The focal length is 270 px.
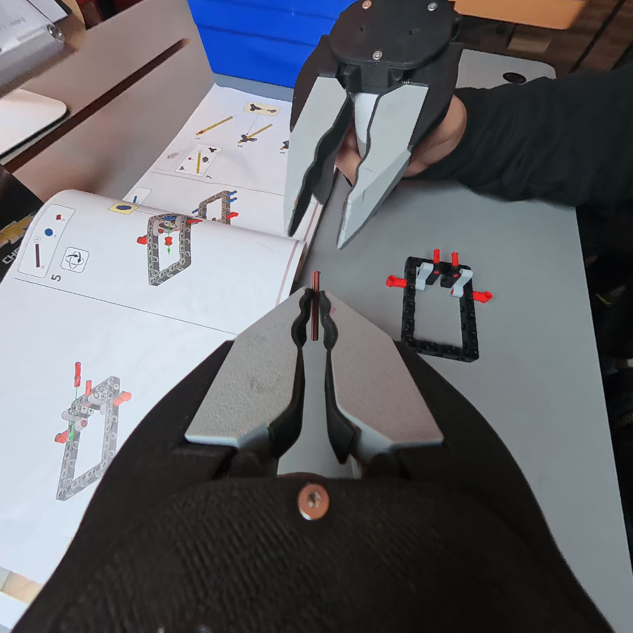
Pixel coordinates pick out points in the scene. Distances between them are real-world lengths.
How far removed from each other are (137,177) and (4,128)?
0.627 ft

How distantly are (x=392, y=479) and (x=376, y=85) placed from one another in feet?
0.704

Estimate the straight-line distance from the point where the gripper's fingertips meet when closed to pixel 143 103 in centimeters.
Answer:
40.2

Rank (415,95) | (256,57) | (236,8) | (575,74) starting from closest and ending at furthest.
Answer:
(415,95) → (575,74) → (236,8) → (256,57)

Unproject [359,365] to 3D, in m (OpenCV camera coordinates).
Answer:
(0.014, 0.016, 0.085)

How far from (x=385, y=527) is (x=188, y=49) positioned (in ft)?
2.090

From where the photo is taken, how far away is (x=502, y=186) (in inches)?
10.64

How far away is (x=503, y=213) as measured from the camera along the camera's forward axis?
0.910 feet

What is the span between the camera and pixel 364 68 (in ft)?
0.531

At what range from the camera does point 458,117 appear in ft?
0.648

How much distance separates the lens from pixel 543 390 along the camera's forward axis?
19.4 cm

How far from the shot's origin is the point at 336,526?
1.84 inches

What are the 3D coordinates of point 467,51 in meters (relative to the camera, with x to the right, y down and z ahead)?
(0.255, -0.449, 0.451)

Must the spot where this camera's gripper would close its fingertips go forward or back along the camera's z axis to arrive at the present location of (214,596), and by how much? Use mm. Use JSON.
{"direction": "back", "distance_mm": 113}

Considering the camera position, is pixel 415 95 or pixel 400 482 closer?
pixel 400 482

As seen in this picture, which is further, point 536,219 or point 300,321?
point 536,219

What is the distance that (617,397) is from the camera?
0.646ft

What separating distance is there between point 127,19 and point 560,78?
0.672m

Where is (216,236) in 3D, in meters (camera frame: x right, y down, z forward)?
(-0.076, -0.061, 0.201)

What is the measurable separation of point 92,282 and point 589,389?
14.50 inches

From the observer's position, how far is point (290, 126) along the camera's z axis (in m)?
0.165

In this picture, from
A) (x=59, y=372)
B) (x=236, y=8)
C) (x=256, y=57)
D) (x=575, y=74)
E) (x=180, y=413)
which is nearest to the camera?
(x=180, y=413)

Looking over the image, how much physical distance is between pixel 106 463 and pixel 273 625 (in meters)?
0.183

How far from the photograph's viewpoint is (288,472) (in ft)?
0.547

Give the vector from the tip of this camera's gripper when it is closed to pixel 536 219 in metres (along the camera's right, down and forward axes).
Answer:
(0.228, -0.086, 0.122)

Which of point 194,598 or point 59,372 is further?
point 59,372

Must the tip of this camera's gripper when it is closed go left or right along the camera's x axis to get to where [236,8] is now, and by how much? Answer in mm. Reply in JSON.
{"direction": "left", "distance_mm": 96}
